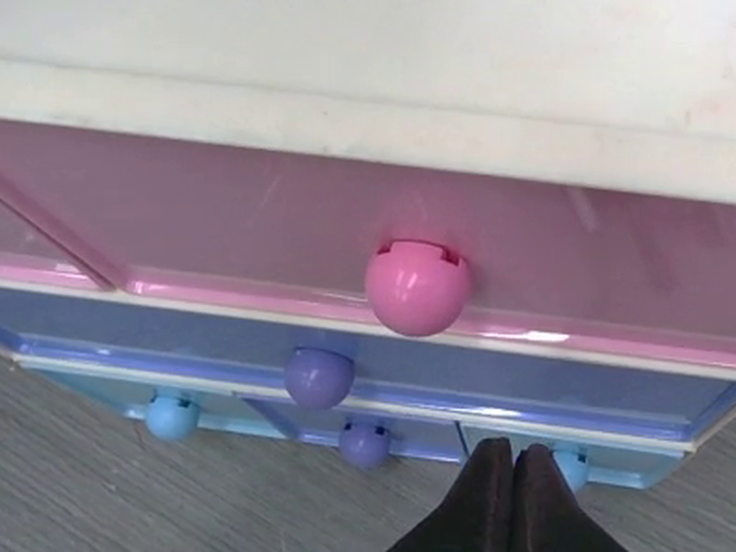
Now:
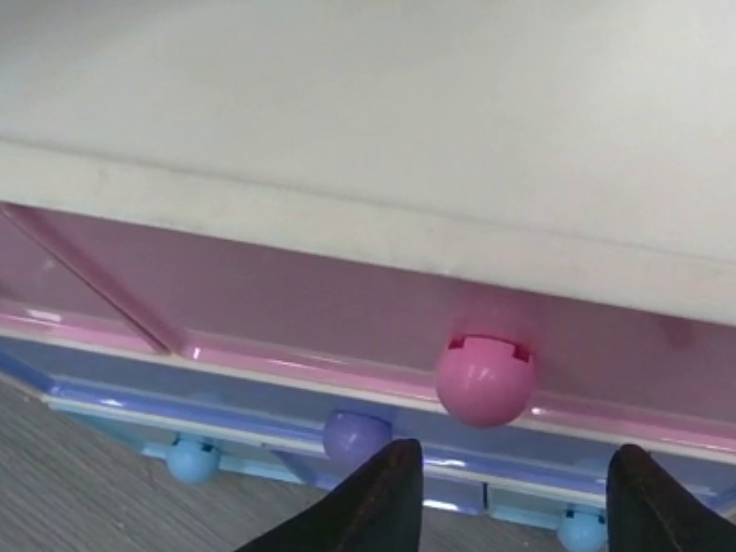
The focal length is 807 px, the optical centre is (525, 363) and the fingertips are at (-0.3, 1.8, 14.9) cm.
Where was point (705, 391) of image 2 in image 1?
[652, 294]
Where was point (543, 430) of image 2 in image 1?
[497, 349]
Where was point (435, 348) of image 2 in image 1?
[366, 257]
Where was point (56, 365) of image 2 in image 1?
[11, 314]
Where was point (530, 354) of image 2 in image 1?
[461, 258]
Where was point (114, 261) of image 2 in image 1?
[32, 181]
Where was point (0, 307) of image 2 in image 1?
out of view
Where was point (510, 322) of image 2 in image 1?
[438, 224]
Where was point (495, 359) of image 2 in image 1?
[423, 263]
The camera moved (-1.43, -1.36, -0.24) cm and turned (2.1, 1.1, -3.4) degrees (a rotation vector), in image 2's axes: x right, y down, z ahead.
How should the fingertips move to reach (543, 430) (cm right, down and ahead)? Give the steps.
Same point in image 1: (497, 349)
Lens distortion: small
Corrected for the turn = (497, 349) rotated by (-2.1, -1.1, 3.4) degrees = (481, 376)
Disparity in x = 481 - 543 = -62 px
Pixels from centre = 481 - 525 = -44 px
Depth = (focal length · move right - pixels from centre · move ahead) / disparity = (807 · (-1.43) - (-44) · (-0.24)) / (-62) = (-1154.01 - 10.56) / (-62) = -1164.57 / (-62) = 18.8 cm
Right of the camera = (x - centre x) · depth / focal length = (543 - 525) · 18.8 / 807 = 0.4 cm
Down from the camera = (y - centre y) · depth / focal length = (430 - 363) · 18.8 / 807 = 1.6 cm
Offset = (right, down, depth) - fingertips = (0.4, 1.6, 18.8) - (-0.3, 1.8, 14.9) = (0.7, -0.2, 3.9) cm
Between the fingers? no
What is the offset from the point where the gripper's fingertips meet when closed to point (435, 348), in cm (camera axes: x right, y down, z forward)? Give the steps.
Same point in image 1: (366, 257)
Lens distortion: small
Corrected for the turn = (366, 257) rotated by (-2.1, -1.1, 3.4) degrees = (356, 277)
Disparity in x = 356 - 435 = -79 px
Pixels from centre = 356 - 525 = -169 px
Depth = (focal length · move right - pixels from centre · move ahead) / disparity = (807 · (-1.43) - (-169) · (-0.24)) / (-79) = (-1154.01 - 40.56) / (-79) = -1194.57 / (-79) = 15.1 cm
Right of the camera = (x - centre x) · depth / focal length = (435 - 525) · 15.1 / 807 = -1.7 cm
Down from the camera = (y - centre y) · depth / focal length = (348 - 363) · 15.1 / 807 = -0.3 cm
Offset = (right, down, depth) - fingertips = (-1.7, -0.3, 15.1) - (-0.3, 1.8, 14.9) = (-1.4, -2.1, 0.2) cm
Between the fingers? no
